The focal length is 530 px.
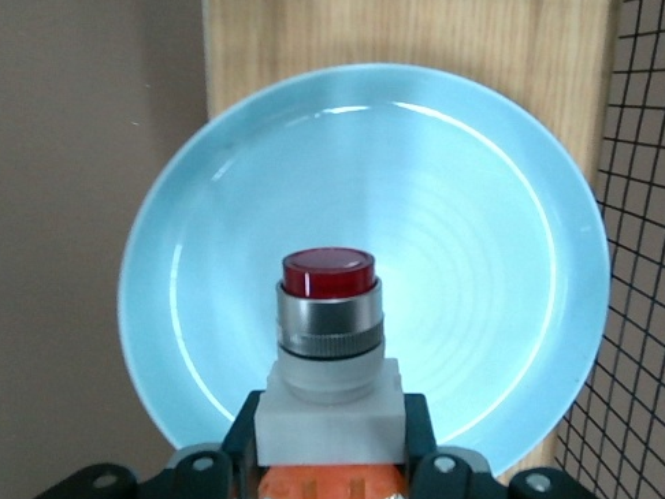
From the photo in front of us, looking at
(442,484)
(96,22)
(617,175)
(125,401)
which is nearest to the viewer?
(442,484)

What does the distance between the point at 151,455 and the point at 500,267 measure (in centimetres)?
32.3

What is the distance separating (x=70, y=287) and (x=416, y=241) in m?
0.267

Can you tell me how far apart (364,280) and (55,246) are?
30.0cm

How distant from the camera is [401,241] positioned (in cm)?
20.9

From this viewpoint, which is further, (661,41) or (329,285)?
(661,41)

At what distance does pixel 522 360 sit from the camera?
225mm

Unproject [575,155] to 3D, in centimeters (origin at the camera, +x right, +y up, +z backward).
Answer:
(9.8, 3.8, -20.6)

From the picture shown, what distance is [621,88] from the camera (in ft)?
0.631

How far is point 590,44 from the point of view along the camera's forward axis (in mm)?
193

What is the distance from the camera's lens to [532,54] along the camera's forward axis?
0.193 m

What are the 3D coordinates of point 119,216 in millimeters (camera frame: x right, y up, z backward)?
(-140, 22, -359)

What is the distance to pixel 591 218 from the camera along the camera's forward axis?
19.2cm

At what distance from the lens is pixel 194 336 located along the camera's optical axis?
21.3cm

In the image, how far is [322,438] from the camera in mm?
132

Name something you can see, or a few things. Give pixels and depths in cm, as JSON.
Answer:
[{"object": "red button", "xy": [329, 345], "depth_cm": 13.0}]

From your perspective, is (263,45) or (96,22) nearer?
(263,45)

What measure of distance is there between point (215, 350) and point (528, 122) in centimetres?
14.8
